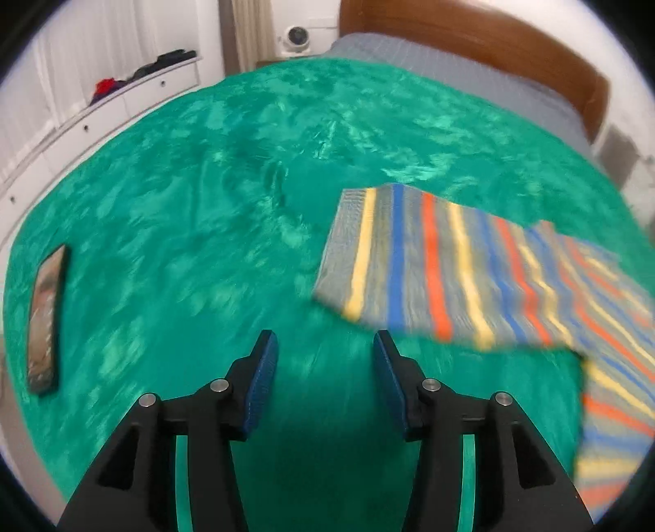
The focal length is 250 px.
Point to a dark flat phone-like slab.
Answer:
(48, 323)

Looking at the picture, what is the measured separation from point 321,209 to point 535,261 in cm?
18.0

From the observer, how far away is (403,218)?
166 millimetres

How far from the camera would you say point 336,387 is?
0.350 feet

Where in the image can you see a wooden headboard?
(491, 46)

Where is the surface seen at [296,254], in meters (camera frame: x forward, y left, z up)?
(0.151, 0.017, 0.010)

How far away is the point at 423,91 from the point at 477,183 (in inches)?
16.46

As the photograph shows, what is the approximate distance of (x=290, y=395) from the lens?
0.104 metres

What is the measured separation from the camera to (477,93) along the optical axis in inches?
25.30

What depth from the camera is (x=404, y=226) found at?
162mm

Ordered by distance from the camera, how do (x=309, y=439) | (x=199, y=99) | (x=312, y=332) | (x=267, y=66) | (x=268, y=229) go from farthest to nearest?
(x=267, y=66) → (x=199, y=99) → (x=268, y=229) → (x=312, y=332) → (x=309, y=439)

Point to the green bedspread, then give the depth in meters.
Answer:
[205, 195], 0.185 meters

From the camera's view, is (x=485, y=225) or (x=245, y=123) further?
(x=245, y=123)

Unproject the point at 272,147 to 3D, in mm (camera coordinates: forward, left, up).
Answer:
(225, 52, 122)

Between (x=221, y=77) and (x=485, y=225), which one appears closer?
(x=485, y=225)

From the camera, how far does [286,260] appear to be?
14.8 cm

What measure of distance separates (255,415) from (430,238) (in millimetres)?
146

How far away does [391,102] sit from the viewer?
35.0 cm

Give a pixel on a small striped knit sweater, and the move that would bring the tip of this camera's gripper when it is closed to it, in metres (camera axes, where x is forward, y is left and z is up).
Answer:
[470, 270], offset (0.017, -0.097, 0.035)

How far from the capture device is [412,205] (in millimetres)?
173

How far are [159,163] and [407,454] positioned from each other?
333mm
